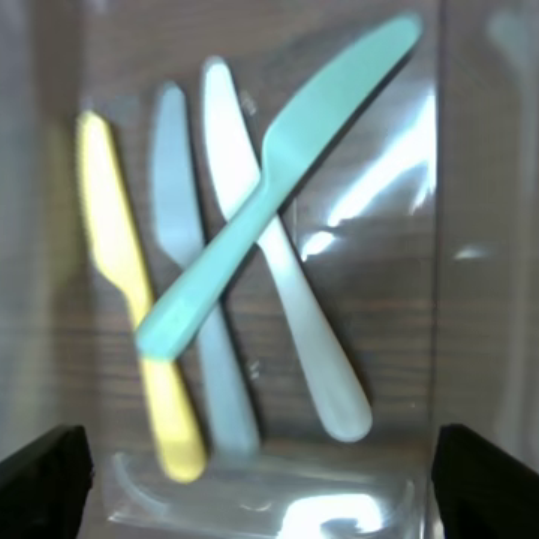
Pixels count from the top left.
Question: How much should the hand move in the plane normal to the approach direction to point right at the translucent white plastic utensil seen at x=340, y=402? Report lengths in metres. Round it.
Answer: right: 0.04 metres, down: 0.07 metres

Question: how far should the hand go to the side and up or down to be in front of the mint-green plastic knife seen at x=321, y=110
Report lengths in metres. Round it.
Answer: right: 0.03 metres, up: 0.05 metres

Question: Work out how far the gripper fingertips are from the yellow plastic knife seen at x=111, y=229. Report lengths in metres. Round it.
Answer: 0.16 metres

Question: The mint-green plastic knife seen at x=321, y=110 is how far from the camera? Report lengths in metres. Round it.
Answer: 0.21 metres

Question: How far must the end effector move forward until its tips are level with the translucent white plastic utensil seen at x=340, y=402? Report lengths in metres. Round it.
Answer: 0.10 metres

